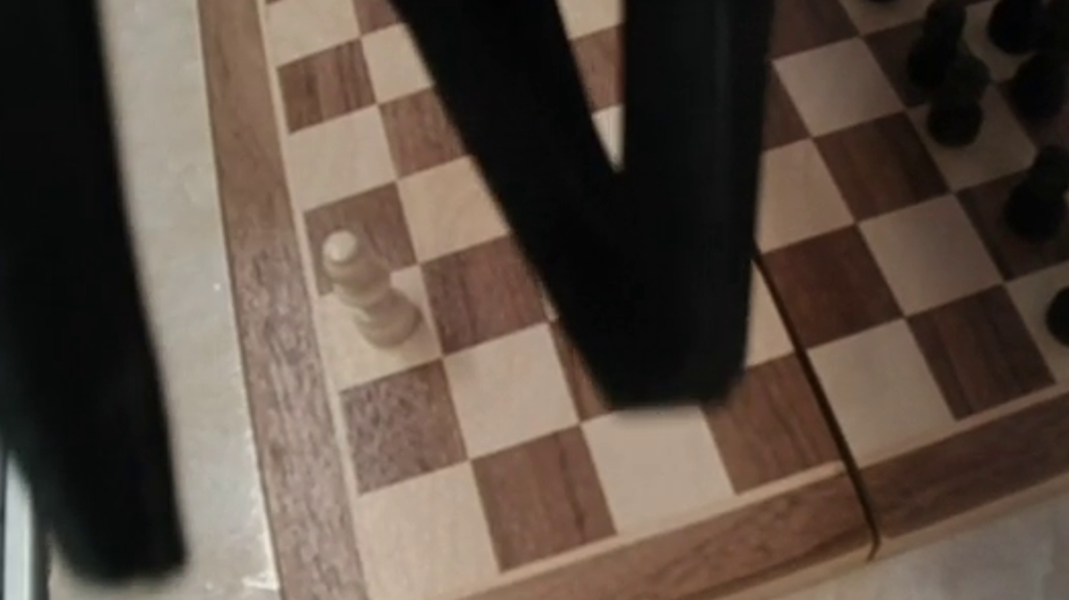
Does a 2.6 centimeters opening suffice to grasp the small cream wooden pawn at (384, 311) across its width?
Yes.
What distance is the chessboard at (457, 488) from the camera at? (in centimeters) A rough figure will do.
26
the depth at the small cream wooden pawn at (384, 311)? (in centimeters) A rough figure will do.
27
